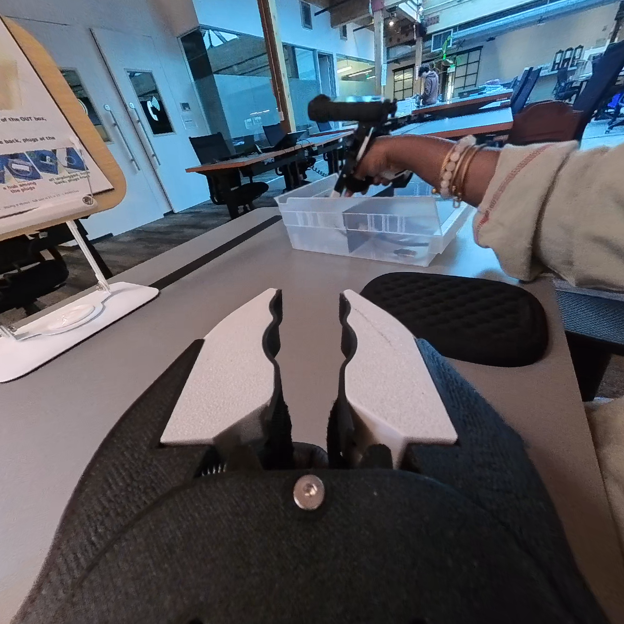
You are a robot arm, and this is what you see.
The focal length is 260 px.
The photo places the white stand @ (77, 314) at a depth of 42 cm.
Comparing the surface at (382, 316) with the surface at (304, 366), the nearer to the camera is the surface at (382, 316).
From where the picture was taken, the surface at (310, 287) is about 40 cm away.
